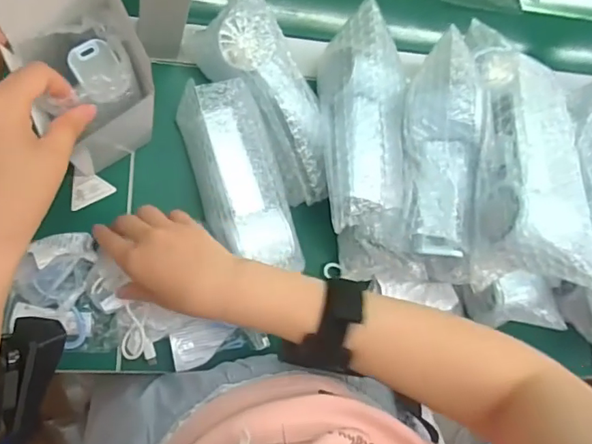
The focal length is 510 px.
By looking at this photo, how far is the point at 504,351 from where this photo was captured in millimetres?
341

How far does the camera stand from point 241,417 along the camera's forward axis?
33.8 cm

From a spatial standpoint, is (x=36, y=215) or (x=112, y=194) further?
(x=112, y=194)

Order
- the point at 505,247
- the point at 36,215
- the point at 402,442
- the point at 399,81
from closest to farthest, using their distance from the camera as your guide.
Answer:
the point at 36,215 < the point at 402,442 < the point at 505,247 < the point at 399,81

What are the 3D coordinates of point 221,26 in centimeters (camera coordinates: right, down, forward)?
(-6.6, -17.1, 43.4)

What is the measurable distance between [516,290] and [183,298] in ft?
1.051

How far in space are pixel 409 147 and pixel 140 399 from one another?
318 mm

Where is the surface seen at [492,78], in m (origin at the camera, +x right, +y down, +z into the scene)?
(0.162, -0.121, 0.452)

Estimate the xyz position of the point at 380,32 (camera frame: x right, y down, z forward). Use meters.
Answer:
(0.074, -0.170, 0.465)

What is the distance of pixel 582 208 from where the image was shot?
0.423m

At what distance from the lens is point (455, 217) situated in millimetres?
444

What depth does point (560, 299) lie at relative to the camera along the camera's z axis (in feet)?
1.869

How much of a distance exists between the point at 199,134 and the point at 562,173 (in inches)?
11.52

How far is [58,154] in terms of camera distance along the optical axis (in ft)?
0.872

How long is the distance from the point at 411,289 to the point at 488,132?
174mm

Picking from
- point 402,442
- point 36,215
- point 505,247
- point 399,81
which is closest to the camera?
point 36,215

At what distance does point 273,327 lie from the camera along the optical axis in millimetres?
361

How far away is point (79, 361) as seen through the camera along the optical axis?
0.445 meters

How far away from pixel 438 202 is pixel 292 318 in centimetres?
17.4

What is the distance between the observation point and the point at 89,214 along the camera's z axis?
0.456m

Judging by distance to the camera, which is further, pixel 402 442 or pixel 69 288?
pixel 69 288

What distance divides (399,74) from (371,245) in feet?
0.519
